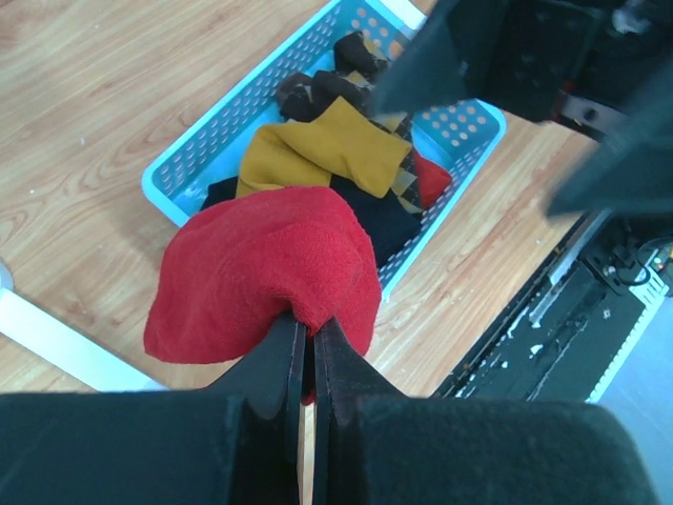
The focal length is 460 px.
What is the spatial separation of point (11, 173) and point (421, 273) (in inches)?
15.88

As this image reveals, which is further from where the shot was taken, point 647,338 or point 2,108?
point 647,338

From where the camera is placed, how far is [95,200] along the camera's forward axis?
403mm

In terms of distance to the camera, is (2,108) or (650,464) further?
(650,464)

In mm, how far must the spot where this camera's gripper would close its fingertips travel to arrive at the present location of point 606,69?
174

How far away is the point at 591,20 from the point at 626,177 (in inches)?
3.48

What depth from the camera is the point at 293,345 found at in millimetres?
103

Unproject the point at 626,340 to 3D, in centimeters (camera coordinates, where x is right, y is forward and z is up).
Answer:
(33.7, 54.4, -10.3)

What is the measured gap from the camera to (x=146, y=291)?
0.40 meters

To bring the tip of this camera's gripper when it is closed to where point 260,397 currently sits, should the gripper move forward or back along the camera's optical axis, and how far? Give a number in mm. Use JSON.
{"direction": "back", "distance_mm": 75}

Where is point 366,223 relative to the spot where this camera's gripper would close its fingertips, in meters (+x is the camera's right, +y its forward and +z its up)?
(0.036, 0.263, 0.046)

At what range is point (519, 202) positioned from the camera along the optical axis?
0.55m

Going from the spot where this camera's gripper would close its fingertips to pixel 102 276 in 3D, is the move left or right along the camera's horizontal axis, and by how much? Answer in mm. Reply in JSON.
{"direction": "left", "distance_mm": 199}

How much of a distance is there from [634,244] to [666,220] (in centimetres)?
4.4

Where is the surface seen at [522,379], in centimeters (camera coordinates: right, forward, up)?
(19.7, 49.3, -13.5)

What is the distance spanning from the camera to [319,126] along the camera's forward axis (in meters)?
0.39

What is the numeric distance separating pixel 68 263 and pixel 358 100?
0.970 ft

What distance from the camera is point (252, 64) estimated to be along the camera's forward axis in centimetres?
48.3

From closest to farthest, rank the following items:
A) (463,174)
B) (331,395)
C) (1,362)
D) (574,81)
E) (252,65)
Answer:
(331,395) → (574,81) → (1,362) → (463,174) → (252,65)

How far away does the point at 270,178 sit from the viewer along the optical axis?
38.5cm

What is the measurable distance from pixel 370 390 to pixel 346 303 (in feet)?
0.18

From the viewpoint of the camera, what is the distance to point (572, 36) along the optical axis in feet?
0.66

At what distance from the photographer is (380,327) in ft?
1.51

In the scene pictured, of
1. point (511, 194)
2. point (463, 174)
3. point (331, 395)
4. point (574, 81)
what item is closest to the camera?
point (331, 395)

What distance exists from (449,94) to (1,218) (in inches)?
14.98

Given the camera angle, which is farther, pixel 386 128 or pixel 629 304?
pixel 629 304

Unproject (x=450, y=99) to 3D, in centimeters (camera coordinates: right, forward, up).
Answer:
(5.5, 22.6, 7.5)
